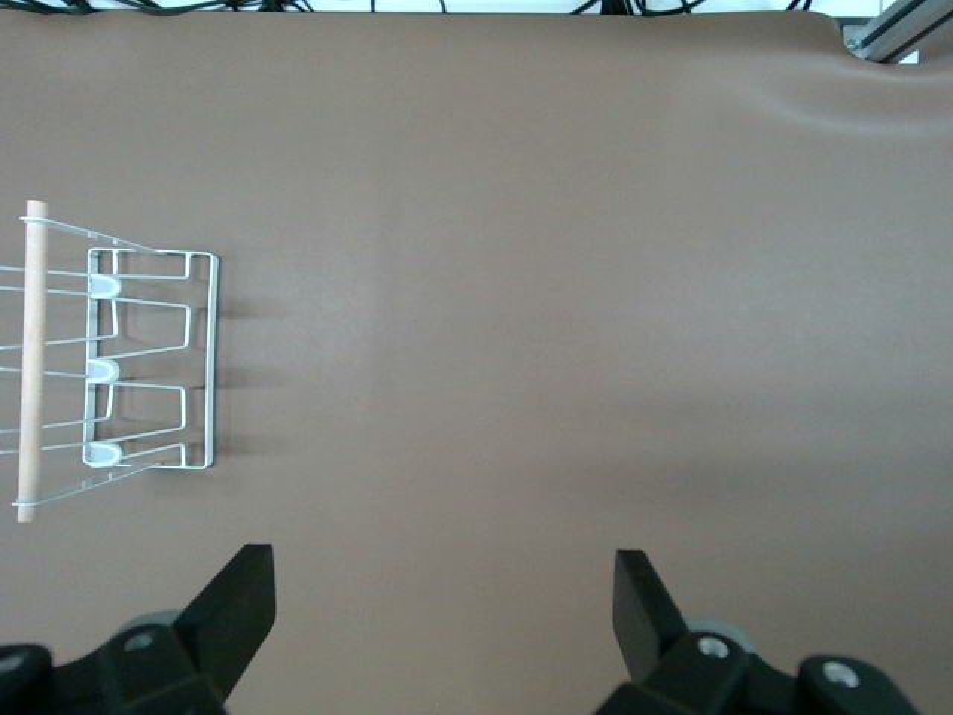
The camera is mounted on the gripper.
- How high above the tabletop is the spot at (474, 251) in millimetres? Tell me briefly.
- Measured up from the tabletop, the spot at (474, 251) is at 0 mm.
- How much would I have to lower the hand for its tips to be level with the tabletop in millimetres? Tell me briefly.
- The fingertips are 447 mm off the tabletop.
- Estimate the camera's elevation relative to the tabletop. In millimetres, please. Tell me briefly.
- The camera is 610 mm above the tabletop.
